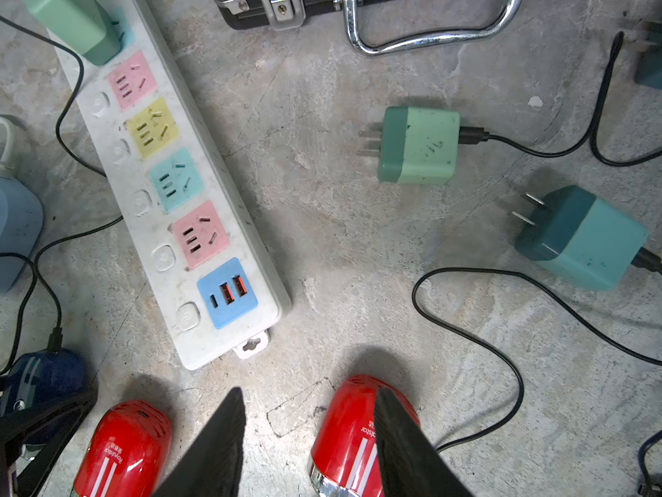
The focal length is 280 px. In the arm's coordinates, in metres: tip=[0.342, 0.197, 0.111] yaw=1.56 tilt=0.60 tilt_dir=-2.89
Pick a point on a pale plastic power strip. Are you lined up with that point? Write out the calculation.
Pale plastic power strip: at (147, 130)
Where the gripper would land if lowered vertically: (333, 340)
Offset right in the image ≈ -0.133 m
Offset up in the image ≈ 0.141 m
Image right, in the arm's axes = (cos(yaw), sin(yaw)) = (cos(1.56), sin(1.56)) = (0.011, 1.000)
Image up, in the arm's axes = (-sin(yaw), cos(yaw)) = (-1.000, 0.011)
Move = offset right × image right + offset up × image up = -0.133 × (0.011, 1.000) + 0.141 × (-1.000, 0.011) = (-0.142, -0.131) m
Goal = tip + move = (0.342, 0.197) + (-0.142, -0.131) = (0.200, 0.066) m
Distance to move = √((-0.142)² + (-0.131)²) = 0.193 m
Lined up (within 0.02 m)? 0.193 ≥ 0.02, so no
